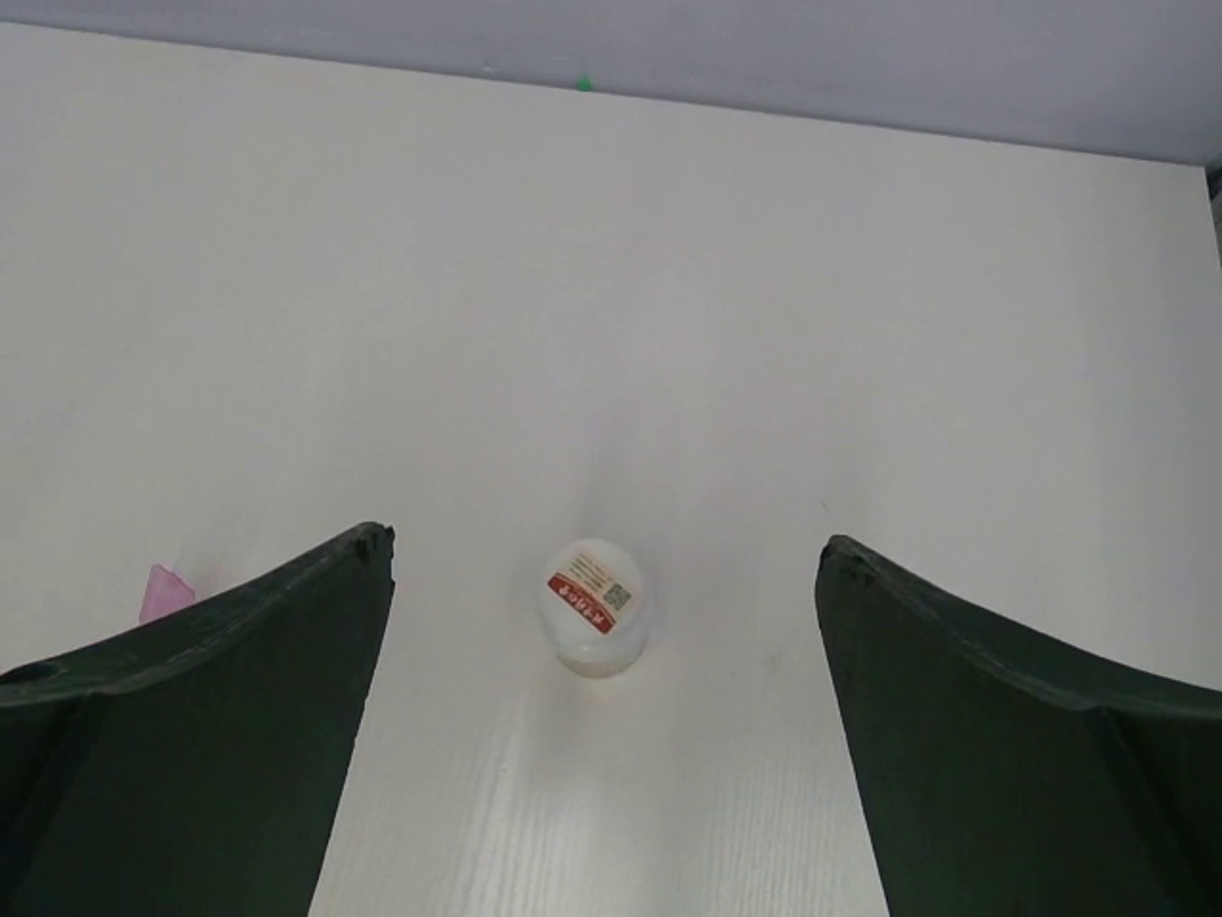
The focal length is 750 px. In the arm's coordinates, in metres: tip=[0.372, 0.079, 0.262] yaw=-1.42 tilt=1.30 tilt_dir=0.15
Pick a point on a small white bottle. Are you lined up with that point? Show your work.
Small white bottle: at (592, 597)
Going straight down, the gripper lands at: (615, 697)
Gap right in the picture ≈ -0.007 m
Gap up in the picture ≈ 0.023 m
Picture right, in the arm's axes = (cos(yaw), sin(yaw)) = (cos(-1.42), sin(-1.42)) = (0.150, -0.989)
Picture up, in the arm's axes = (-sin(yaw), cos(yaw)) = (0.989, 0.150)
Move = gap right * picture right + gap up * picture up = -0.007 * (0.150, -0.989) + 0.023 * (0.989, 0.150) = (0.022, 0.010) m
Target = tip + move = (0.372, 0.079) + (0.022, 0.010) = (0.394, 0.089) m
Distance to move = sqrt(0.022^2 + 0.010^2) = 0.024 m
Lined up (within 0.02 m)? 0.024 >= 0.02, so no
